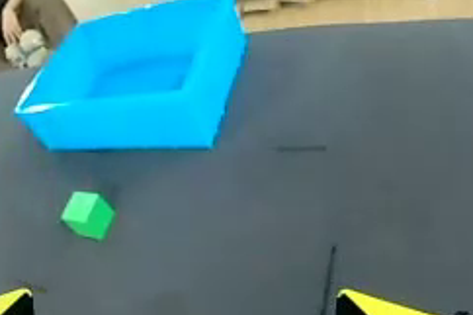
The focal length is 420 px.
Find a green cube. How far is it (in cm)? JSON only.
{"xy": [88, 216], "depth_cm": 35.0}
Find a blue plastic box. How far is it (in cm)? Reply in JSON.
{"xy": [139, 79], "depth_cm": 50.6}
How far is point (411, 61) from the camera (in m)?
0.36
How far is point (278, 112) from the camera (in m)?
0.38
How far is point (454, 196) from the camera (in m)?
0.26
